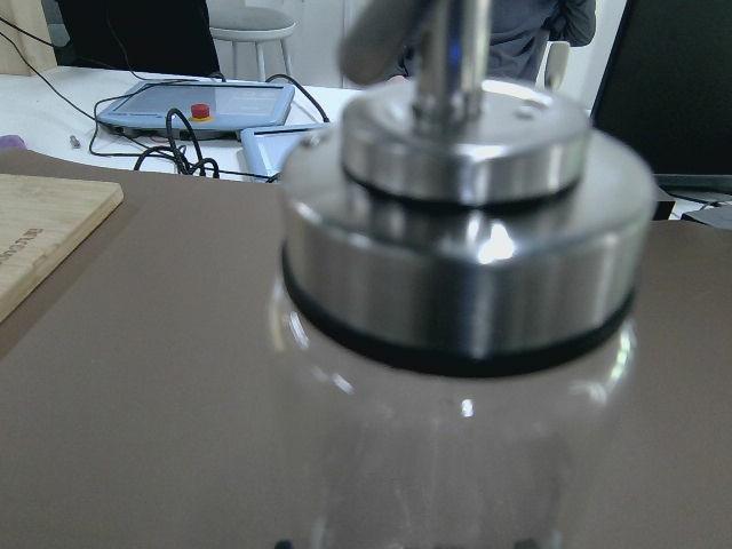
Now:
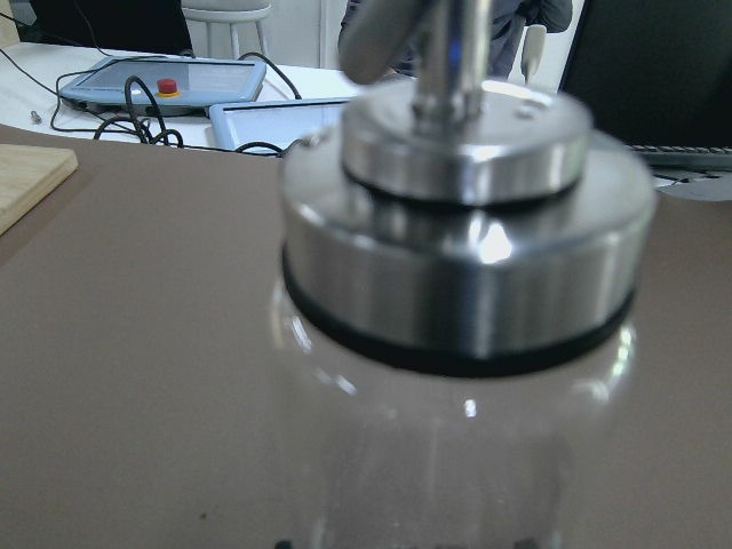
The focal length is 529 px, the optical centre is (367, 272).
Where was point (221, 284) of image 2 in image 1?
[263, 317]
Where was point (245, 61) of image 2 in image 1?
[273, 83]
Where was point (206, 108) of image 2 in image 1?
[237, 132]
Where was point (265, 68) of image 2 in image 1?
[293, 90]
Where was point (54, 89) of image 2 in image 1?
[92, 114]
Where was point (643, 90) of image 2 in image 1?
[673, 120]
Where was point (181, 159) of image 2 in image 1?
[218, 189]
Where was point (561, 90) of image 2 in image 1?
[590, 121]
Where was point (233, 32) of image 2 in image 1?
[259, 51]
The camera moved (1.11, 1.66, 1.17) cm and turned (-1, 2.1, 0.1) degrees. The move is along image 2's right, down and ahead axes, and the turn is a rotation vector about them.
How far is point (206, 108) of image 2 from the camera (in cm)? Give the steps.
In image 1: (237, 132)
Lens distortion: small
With the camera's turn undone = (237, 132) rotated by (1, -2.1, -0.1) degrees = (215, 121)
Parallax in y = 121 - 108 = 13 px
Pixels from centre = 121 - 272 = -151 px
Depth = (focal length · move down - pixels from centre · move ahead) / parallax = (529 · 1.66 - (-151) · 1.17) / 13 = (878.14 - (-176.67)) / 13 = 1054.81 / 13 = 81.1 cm
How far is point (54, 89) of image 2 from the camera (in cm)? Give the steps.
In image 1: (92, 114)
Lens distortion: small
With the camera's turn undone = (92, 114) rotated by (1, -2.1, -0.1) degrees = (65, 101)
Parallax in y = 101 - 89 = 12 px
Pixels from centre = 101 - 272 = -171 px
Depth = (focal length · move down - pixels from centre · move ahead) / parallax = (529 · 1.66 - (-171) · 1.17) / 12 = (878.14 - (-200.07)) / 12 = 1078.21 / 12 = 89.9 cm
